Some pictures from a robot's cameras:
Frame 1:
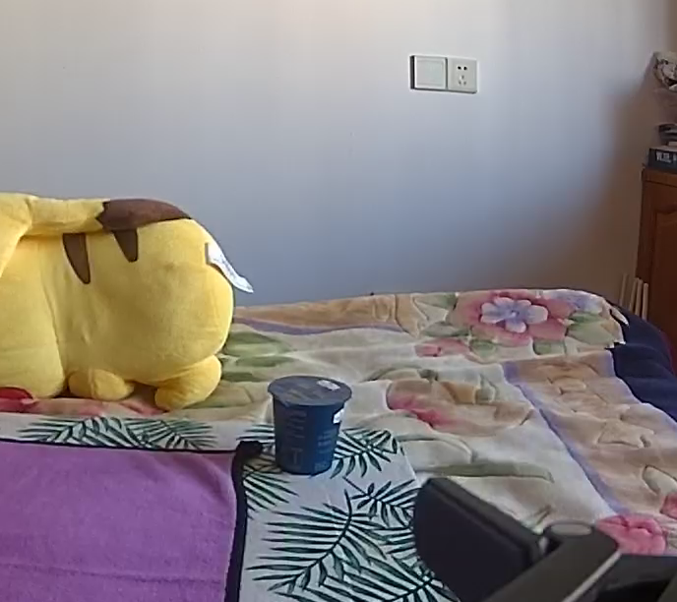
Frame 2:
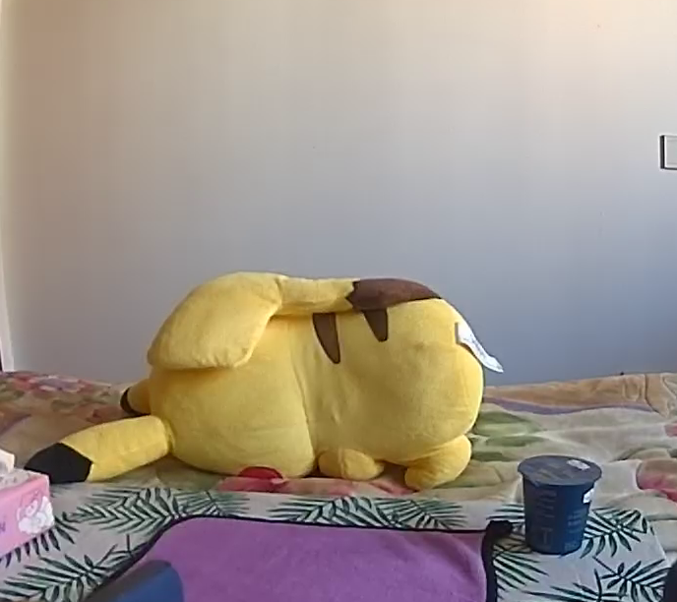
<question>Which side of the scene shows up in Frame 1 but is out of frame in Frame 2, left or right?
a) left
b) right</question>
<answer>b</answer>
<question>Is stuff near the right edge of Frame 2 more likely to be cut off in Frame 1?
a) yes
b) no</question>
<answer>b</answer>
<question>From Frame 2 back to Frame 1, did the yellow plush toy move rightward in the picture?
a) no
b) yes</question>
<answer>a</answer>
